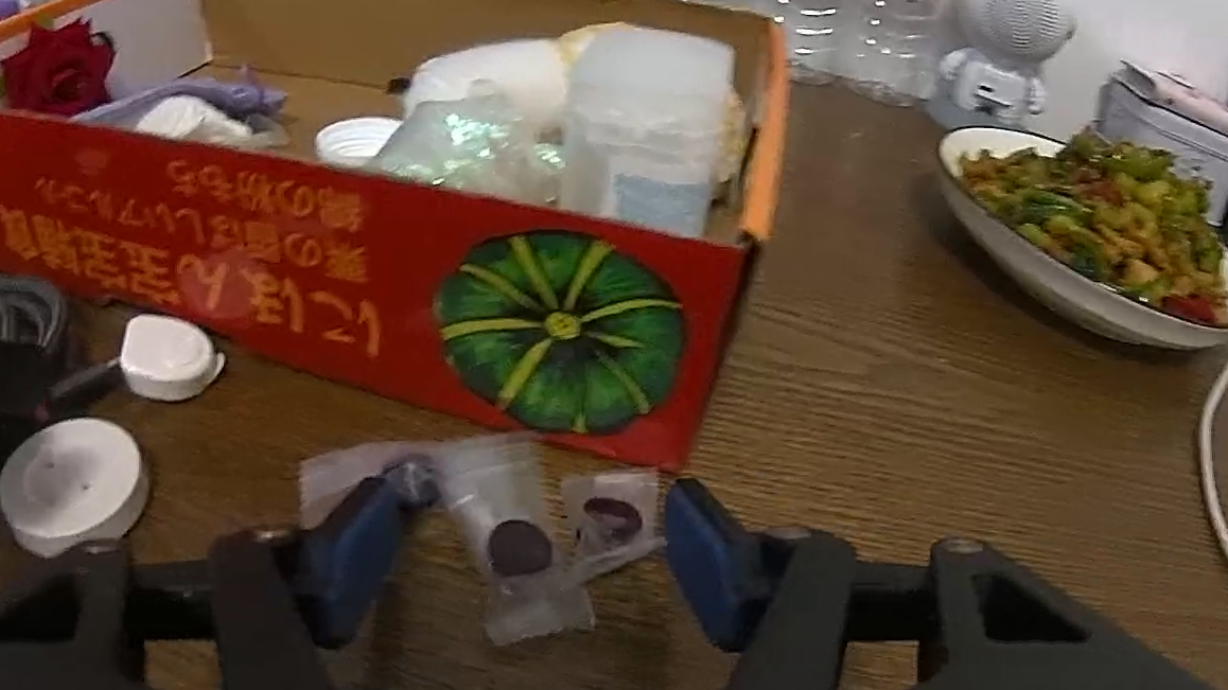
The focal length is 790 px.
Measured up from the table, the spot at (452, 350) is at 0.027 metres.
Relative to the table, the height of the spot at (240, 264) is 0.037 metres.
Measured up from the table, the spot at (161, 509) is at 0.000 metres.
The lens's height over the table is 0.151 metres.
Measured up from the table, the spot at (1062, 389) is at 0.000 metres.
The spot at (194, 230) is 0.044 metres above the table.
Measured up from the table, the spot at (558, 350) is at 0.035 metres.
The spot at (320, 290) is 0.035 metres above the table.
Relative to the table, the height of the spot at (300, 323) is 0.022 metres.
